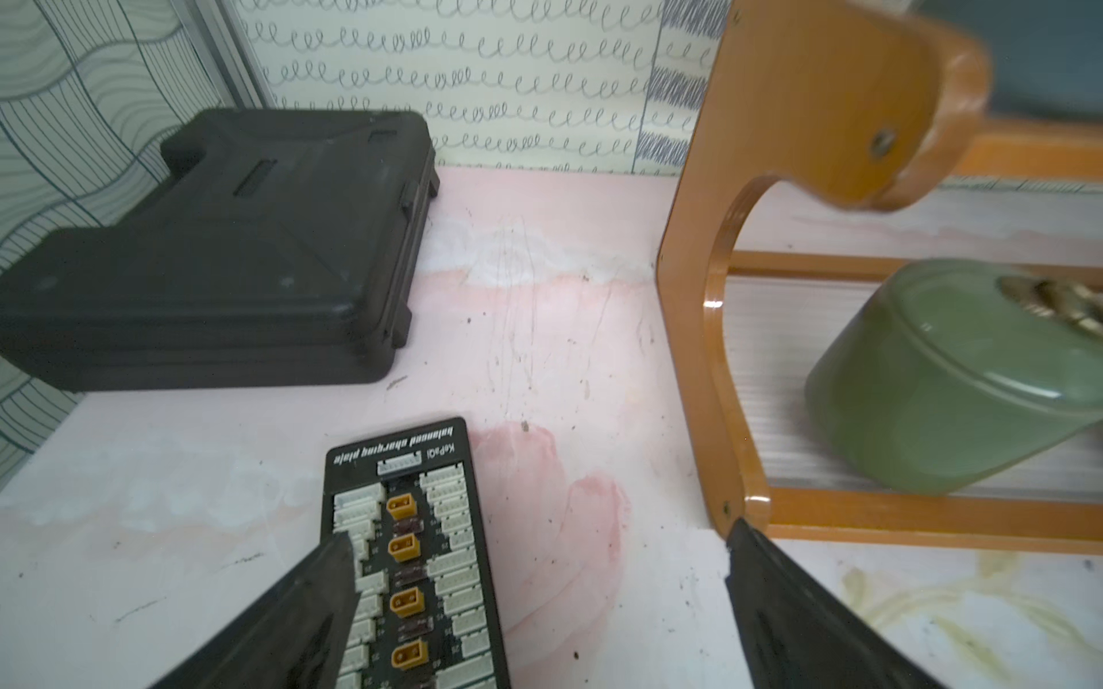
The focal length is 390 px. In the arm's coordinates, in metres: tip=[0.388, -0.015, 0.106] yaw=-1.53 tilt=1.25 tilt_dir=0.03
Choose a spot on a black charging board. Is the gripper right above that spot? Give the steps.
Black charging board: pixel (412, 537)
Going straight down, the gripper lands at: (539, 630)
Gap right in the image ≈ -0.052 m
Gap up in the image ≈ 0.025 m
Image right, in the arm's axes = (cos(yaw), sin(yaw)) = (cos(-1.53), sin(-1.53)) = (0.041, -0.999)
Image up, in the arm's axes = (-sin(yaw), cos(yaw)) = (0.999, 0.041)
Move = gap right * image right + gap up * image up = -0.052 * (0.041, -0.999) + 0.025 * (0.999, 0.041) = (0.023, 0.053) m
New position = tip + move = (0.388, -0.015) + (0.023, 0.053) = (0.411, 0.038) m
Length of the move = sqrt(0.023^2 + 0.053^2) = 0.058 m
Lined up (within 0.02 m)? 0.058 >= 0.02, so no
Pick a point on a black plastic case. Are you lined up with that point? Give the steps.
Black plastic case: pixel (239, 239)
Going straight down, the gripper lands at: (539, 630)
Gap right in the image ≈ -0.165 m
Gap up in the image ≈ 0.153 m
Image right, in the arm's axes = (cos(yaw), sin(yaw)) = (cos(-1.53), sin(-1.53)) = (0.041, -0.999)
Image up, in the arm's axes = (-sin(yaw), cos(yaw)) = (0.999, 0.041)
Move = gap right * image right + gap up * image up = -0.165 * (0.041, -0.999) + 0.153 * (0.999, 0.041) = (0.146, 0.171) m
New position = tip + move = (0.388, -0.015) + (0.146, 0.171) = (0.534, 0.156) m
Length of the move = sqrt(0.146^2 + 0.171^2) = 0.225 m
Lined up (within 0.02 m)? 0.225 >= 0.02, so no
